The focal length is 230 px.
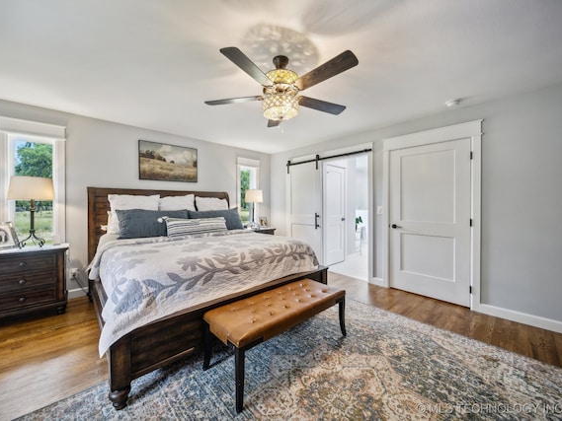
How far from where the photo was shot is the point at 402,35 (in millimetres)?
1588

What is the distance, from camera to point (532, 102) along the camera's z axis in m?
2.36

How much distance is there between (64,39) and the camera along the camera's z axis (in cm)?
162

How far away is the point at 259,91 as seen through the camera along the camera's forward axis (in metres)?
2.37

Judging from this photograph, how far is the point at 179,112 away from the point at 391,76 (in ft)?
7.93

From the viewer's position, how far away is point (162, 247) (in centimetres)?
215

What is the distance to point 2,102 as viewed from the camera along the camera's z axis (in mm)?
2541

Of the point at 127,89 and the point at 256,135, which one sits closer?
the point at 127,89

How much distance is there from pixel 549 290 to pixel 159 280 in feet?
11.6

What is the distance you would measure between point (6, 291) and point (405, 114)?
4.82 metres

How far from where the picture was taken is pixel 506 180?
98.9 inches

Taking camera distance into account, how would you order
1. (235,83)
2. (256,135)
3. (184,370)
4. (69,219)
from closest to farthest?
(184,370) < (235,83) < (69,219) < (256,135)

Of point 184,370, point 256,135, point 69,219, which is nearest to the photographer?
point 184,370

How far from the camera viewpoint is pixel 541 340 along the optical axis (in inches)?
82.9

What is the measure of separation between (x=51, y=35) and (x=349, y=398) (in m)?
3.10

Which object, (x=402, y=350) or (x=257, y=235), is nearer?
(x=402, y=350)

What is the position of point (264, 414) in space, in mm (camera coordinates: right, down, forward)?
(-100, 1179, 1335)

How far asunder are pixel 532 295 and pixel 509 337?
600 mm

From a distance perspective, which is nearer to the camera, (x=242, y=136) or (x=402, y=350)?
(x=402, y=350)

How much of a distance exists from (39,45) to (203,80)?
1150 mm

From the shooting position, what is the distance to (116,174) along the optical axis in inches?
129

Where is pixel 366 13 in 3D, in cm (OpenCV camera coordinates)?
(52, -120, 141)

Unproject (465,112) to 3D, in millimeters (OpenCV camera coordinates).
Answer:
(2171, -1153, 2752)
